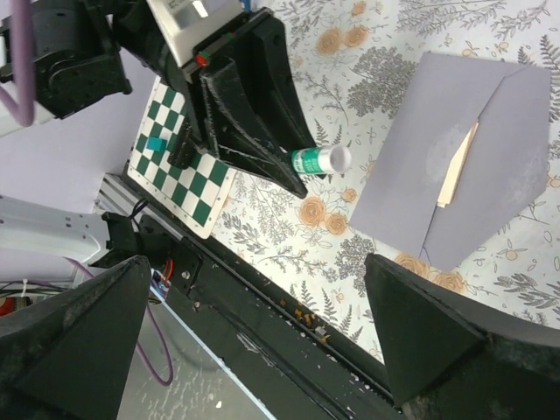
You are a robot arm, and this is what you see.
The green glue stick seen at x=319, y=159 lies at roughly 25.8 centimeters from the camera.
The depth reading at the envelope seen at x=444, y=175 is 41.3 centimeters.
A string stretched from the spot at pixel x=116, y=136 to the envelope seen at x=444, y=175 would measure 71.8 centimeters.
